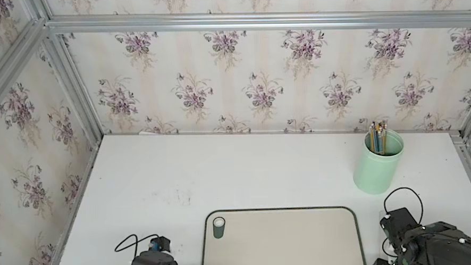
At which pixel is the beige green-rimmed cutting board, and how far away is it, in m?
(278, 260), 0.945 m
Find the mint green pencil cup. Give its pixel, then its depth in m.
(376, 169), 1.028 m
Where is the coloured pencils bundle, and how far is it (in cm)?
(377, 131), 99.4 cm
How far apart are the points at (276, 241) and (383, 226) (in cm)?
28.9
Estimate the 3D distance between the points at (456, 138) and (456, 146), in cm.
4.8
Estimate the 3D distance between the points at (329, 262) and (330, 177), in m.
0.273
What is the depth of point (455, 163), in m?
1.179
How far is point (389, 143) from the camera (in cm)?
104.9
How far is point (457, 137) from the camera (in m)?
1.269
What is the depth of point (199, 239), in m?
0.986
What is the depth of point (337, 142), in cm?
121.7
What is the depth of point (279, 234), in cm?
99.1
